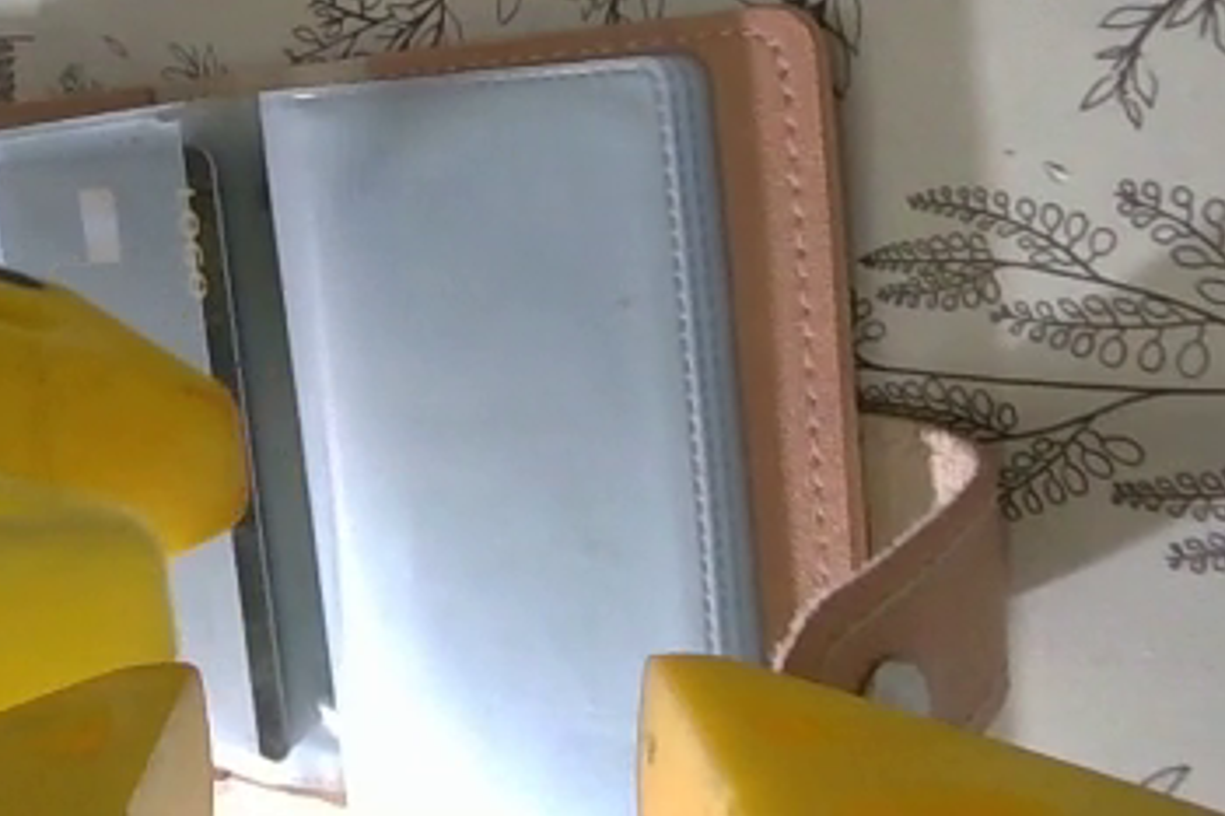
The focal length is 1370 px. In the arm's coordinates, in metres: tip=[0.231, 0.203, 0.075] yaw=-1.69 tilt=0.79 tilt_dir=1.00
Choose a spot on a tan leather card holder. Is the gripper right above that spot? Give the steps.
Tan leather card holder: at (505, 386)
Spot straight below the gripper: (806, 505)
Error right in the image ~ -0.035 m
Error up in the image ~ 0.008 m
Image right, in the arm's axes = (cos(yaw), sin(yaw)) = (cos(-1.69), sin(-1.69)) = (-0.119, -0.993)
Image up, in the arm's axes = (-sin(yaw), cos(yaw)) = (0.993, -0.119)
Move = error right * image right + error up * image up = -0.035 * (-0.119, -0.993) + 0.008 * (0.993, -0.119) = (0.012, 0.034) m
Target = tip + move = (0.231, 0.203) + (0.012, 0.034) = (0.243, 0.237) m
Distance to move = sqrt(0.012**2 + 0.034**2) = 0.036 m
Lined up (within 0.02 m)? 0.036 >= 0.02, so no
